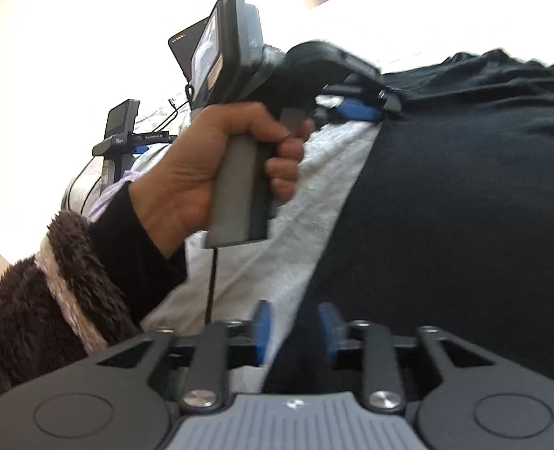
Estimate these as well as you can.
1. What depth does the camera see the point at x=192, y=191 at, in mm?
206
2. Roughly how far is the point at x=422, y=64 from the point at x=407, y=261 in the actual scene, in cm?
35.8
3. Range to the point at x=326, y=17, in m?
1.013
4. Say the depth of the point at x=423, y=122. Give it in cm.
28.0
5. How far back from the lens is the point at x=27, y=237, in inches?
43.8
